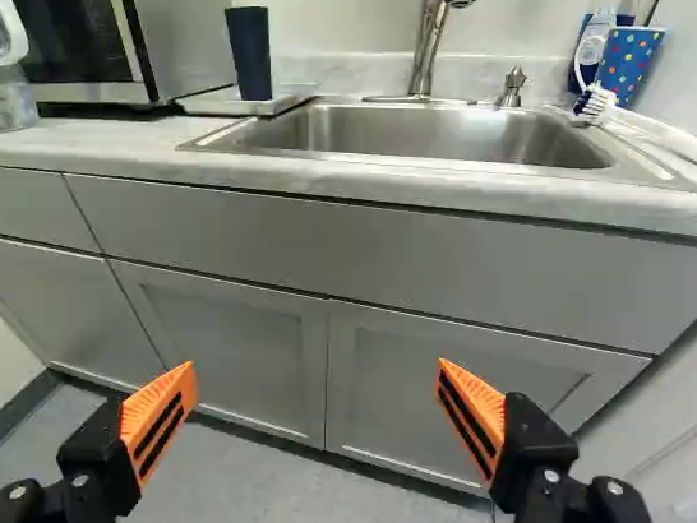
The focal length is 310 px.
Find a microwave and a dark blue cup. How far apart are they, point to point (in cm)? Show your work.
Microwave: at (184, 36), depth ~ 62.1 cm
Dark blue cup: at (252, 54), depth ~ 62.3 cm
Offset in the image plane ~ 14.5 cm
Depth offset = 62.3 - 62.1 = 0.2 cm
Distance = sqrt(offset in the image plane**2 + depth offset**2) = sqrt(14.5**2 + 0.2**2) = 14.5 cm
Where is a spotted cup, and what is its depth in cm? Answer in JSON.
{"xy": [629, 63], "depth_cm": 52.4}
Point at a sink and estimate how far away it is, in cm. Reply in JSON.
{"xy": [391, 135], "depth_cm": 73.5}
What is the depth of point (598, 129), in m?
0.49
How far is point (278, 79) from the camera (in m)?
0.84
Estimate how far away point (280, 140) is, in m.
0.64
